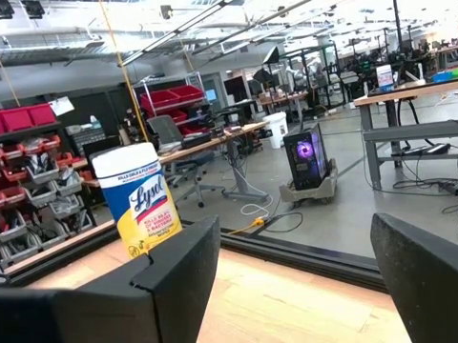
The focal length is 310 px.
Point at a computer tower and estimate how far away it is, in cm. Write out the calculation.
Position in the image: (304, 146)
Opposite edges: (301, 132), (314, 187)
Size in the image = √((314 - 301)² + (187 - 132)²) = 57 px
True size ≈ 47.0 cm
Depth = focal length · true size / size in the image = 310 · 47.0 / 57 = 255.6 cm
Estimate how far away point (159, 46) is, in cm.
468.0
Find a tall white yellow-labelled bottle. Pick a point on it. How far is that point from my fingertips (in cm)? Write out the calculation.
Where the fingertips would meet: pixel (295, 226), depth ≈ 10.9 cm
Tall white yellow-labelled bottle: pixel (128, 170), depth ≈ 50.3 cm
Ahead = object depth - fingertip depth = 50.3 - 10.9 = 39.4 cm
Right of the fingertips ≈ -23.2 cm
Down from the fingertips ≈ -2.4 cm
Total distance = √(ahead² + right² + down²) = √(39.4² + (-23.2)² + (-2.4)²) = 45.8 cm
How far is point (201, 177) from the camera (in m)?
4.190
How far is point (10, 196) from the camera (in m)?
1.849
